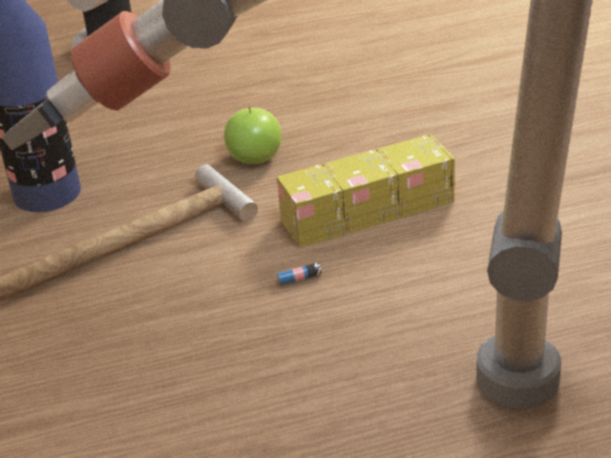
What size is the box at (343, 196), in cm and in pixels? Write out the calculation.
Real span ≈ 21.9 cm
Opposite edges: (280, 214), (455, 166)
Span in pixels = sqrt((455 - 280)^2 + (214 - 166)^2) = 181 px
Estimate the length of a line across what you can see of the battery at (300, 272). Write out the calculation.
Real span ≈ 5.0 cm
Opposite edges: (278, 279), (319, 268)
Span in pixels = sqrt((319 - 278)^2 + (279 - 268)^2) = 42 px
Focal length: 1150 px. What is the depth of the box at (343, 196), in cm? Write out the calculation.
Depth = focal length * real span / span in pixels = 1150 * 21.9 / 181 = 139.1 cm
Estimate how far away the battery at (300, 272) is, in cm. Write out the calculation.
Depth = focal length * real span / span in pixels = 1150 * 5.0 / 42 = 136.9 cm
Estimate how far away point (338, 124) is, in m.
1.596
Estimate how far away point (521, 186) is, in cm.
100.3
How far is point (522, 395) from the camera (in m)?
1.120
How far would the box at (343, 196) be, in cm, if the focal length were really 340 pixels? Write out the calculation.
Depth = focal length * real span / span in pixels = 340 * 21.9 / 181 = 41.1 cm
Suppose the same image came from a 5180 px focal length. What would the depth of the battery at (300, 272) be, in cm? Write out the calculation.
Depth = focal length * real span / span in pixels = 5180 * 5.0 / 42 = 616.7 cm
